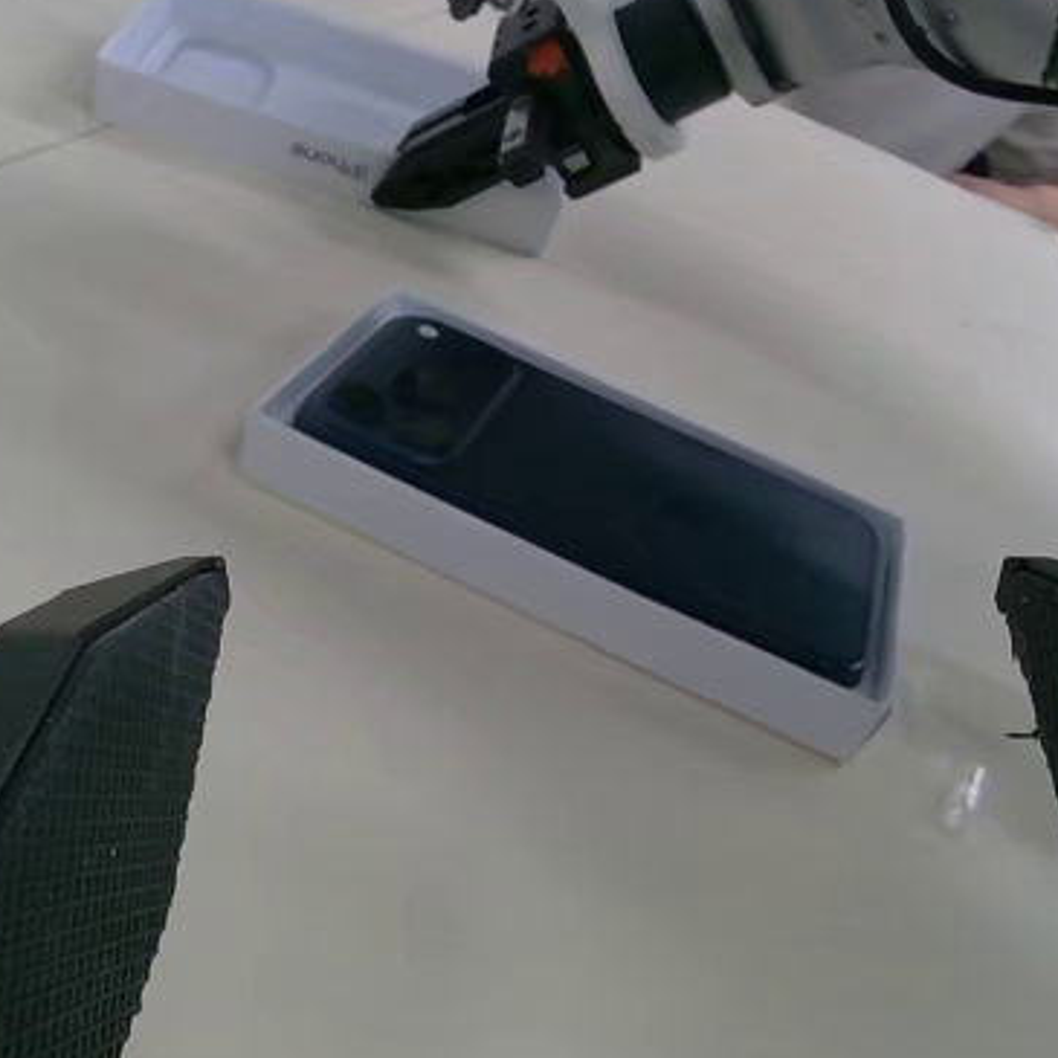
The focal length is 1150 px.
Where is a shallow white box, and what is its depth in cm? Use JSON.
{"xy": [317, 85], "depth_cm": 45.9}
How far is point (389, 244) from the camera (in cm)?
38.8
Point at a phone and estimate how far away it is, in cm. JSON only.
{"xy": [534, 453], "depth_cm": 30.2}
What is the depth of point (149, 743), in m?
0.08
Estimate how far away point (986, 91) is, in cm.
32.6
